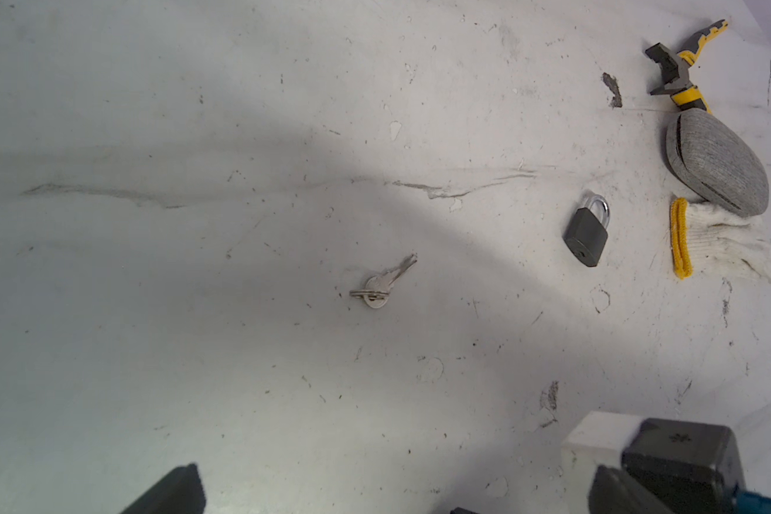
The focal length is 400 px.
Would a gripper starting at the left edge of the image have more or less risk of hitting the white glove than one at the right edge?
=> less
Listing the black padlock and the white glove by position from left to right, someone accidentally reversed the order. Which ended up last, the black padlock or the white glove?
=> the black padlock
